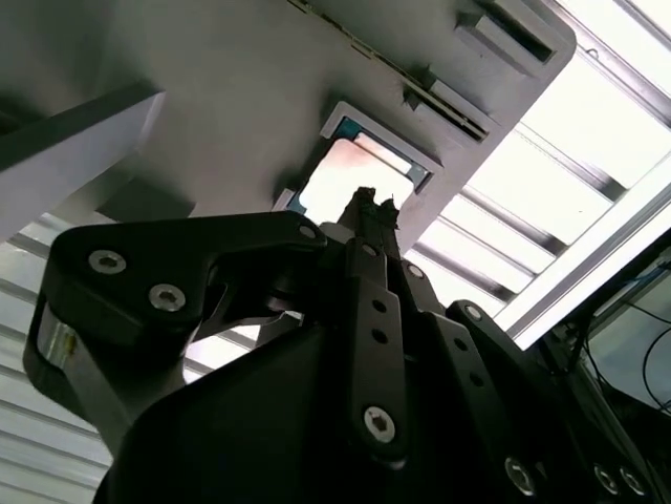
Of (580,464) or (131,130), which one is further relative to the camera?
(131,130)

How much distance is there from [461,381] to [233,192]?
0.524ft

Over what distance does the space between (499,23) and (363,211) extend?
0.283 feet

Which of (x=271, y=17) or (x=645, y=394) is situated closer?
(x=271, y=17)

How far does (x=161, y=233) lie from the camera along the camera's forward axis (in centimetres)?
8.8

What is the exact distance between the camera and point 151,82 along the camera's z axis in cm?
18.4

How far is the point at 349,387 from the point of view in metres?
0.067

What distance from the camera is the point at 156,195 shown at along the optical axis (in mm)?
209

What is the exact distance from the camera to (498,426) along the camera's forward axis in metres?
0.073

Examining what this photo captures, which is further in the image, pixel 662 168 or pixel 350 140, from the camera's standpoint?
pixel 662 168

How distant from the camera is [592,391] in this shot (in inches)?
40.56

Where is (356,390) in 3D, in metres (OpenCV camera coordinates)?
(0.004, 0.023, 0.067)

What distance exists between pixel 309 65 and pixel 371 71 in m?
0.027

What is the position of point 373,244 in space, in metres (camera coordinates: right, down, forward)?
(0.012, -0.002, 0.125)

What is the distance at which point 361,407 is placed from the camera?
64 mm

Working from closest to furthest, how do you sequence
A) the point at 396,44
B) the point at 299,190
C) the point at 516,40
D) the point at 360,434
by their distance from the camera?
the point at 360,434, the point at 516,40, the point at 396,44, the point at 299,190

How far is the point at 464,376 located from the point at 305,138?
142 mm

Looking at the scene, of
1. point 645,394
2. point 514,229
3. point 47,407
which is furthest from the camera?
point 645,394

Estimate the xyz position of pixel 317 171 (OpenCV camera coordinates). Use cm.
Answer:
(-0.7, -3.6, 19.0)

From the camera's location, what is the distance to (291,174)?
0.205 metres

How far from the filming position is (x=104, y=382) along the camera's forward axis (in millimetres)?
67

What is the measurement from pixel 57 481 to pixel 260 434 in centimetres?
42.5

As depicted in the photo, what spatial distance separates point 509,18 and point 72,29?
176 millimetres
